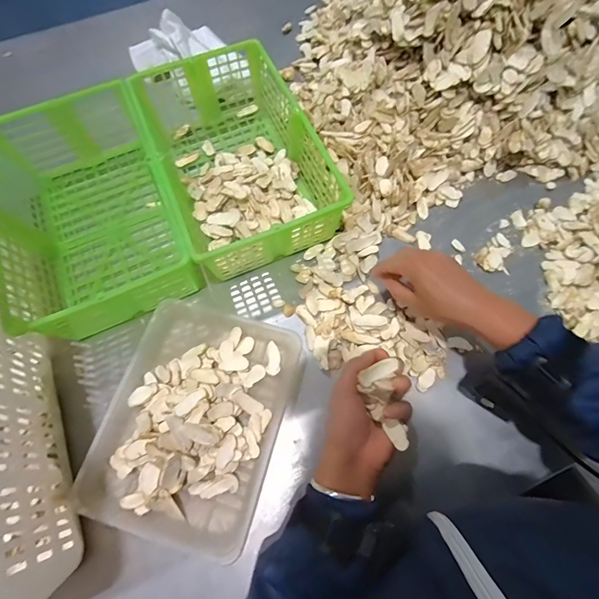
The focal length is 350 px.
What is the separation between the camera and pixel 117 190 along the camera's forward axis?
56.8 cm

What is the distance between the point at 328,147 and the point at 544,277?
37.5cm

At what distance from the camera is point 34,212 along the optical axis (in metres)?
0.523

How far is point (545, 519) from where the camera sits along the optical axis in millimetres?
244

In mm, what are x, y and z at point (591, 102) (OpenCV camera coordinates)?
(451, -304, 533)

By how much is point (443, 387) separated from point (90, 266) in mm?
530

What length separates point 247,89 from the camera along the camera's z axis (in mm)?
618

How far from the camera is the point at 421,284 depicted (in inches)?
15.63

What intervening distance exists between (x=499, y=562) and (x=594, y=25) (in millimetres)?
704

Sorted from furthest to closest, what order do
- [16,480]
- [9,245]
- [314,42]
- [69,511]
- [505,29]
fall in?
1. [314,42]
2. [505,29]
3. [9,245]
4. [69,511]
5. [16,480]

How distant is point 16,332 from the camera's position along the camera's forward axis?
38.8cm

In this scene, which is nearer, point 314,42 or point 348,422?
point 348,422

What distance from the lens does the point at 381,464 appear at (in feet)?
1.083

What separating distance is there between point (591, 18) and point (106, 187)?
77.3 cm

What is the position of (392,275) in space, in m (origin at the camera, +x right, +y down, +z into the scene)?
(0.117, -0.030, 0.434)

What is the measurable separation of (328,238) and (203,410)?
0.294m

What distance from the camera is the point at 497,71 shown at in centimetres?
52.5

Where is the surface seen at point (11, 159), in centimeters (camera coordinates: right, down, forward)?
(-42.8, -20.9, 51.4)

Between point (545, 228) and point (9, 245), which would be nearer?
point (9, 245)

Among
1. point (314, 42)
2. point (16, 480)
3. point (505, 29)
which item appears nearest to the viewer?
point (16, 480)

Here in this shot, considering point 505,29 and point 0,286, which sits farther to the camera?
point 505,29

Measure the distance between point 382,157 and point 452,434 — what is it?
1.368ft

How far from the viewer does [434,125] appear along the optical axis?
1.866 feet
